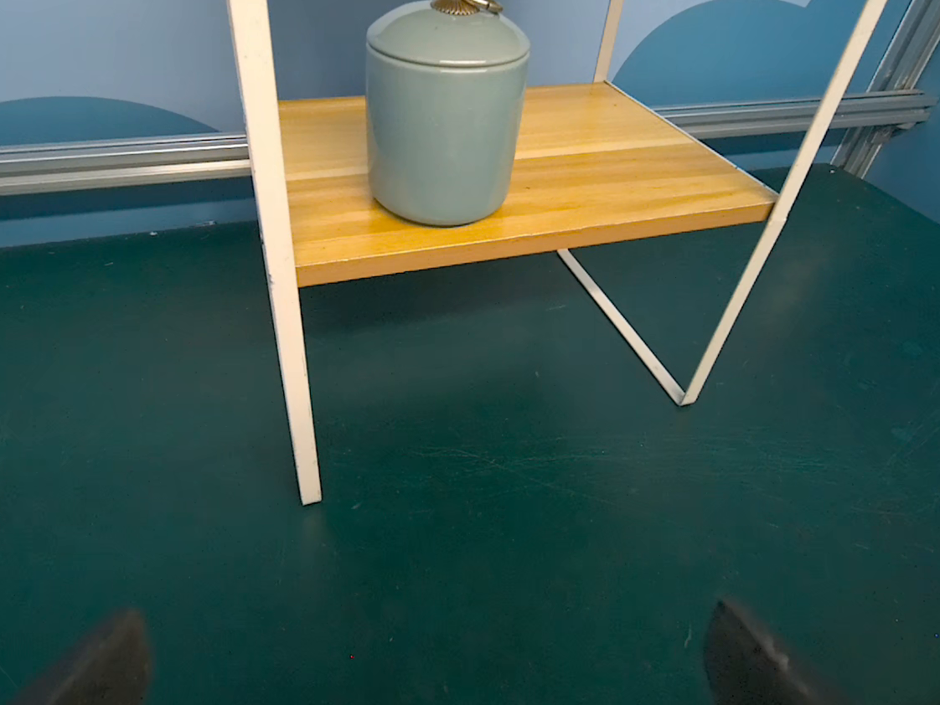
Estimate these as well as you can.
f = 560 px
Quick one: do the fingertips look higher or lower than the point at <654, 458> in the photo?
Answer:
lower
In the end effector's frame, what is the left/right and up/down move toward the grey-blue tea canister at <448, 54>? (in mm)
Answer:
right by 10 mm, up by 67 mm
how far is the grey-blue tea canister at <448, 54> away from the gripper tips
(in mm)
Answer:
~191 mm
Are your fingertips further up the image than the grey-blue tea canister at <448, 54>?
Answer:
no
